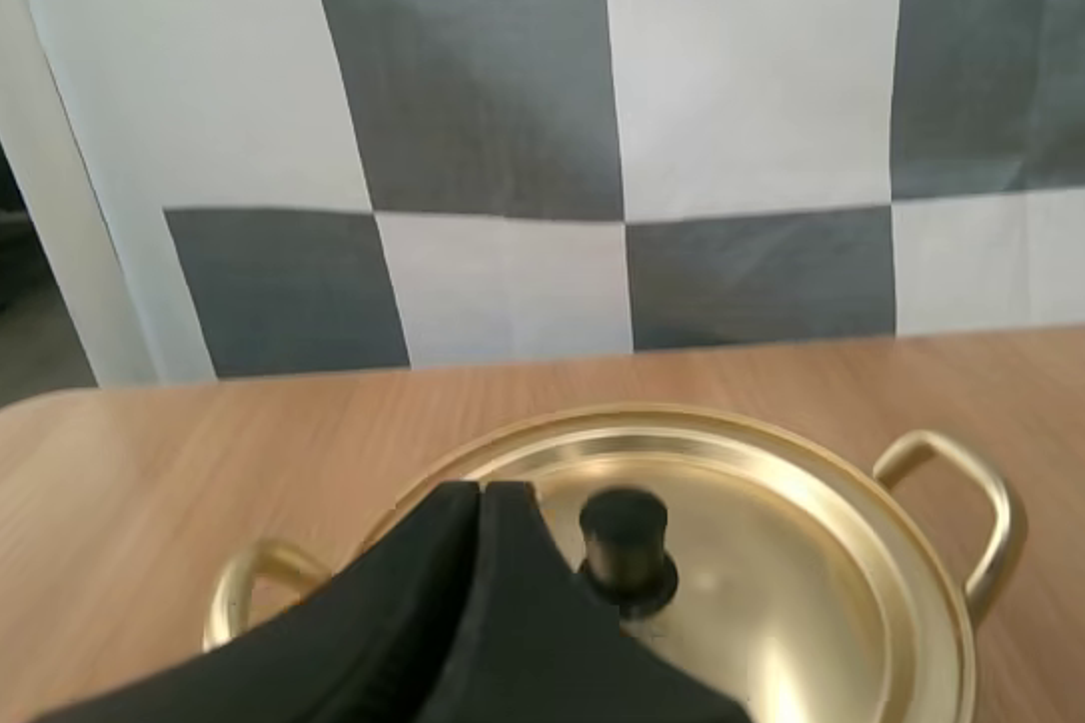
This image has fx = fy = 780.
Q: To centre the lid in the shot, which way should the camera pan, right or left?
A: right
Q: If this photo were rotated 90 degrees counterclockwise, would the lid be above or below the handle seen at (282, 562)?
A: above
